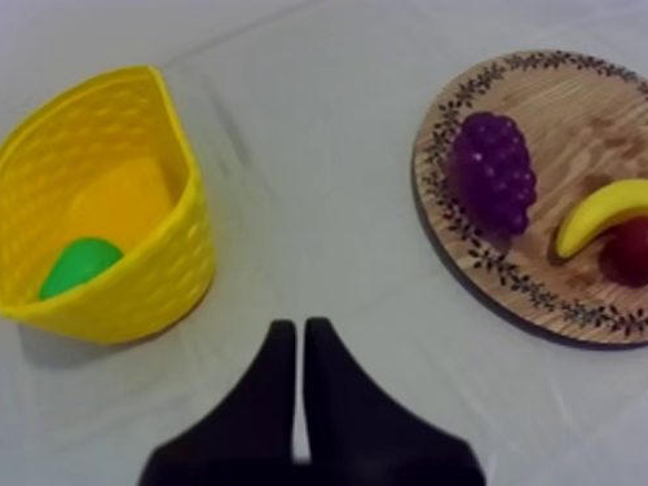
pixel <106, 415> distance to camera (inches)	15
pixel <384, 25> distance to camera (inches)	23
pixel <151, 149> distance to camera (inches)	19
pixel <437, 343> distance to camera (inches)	15
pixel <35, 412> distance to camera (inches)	15
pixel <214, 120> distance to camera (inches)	21
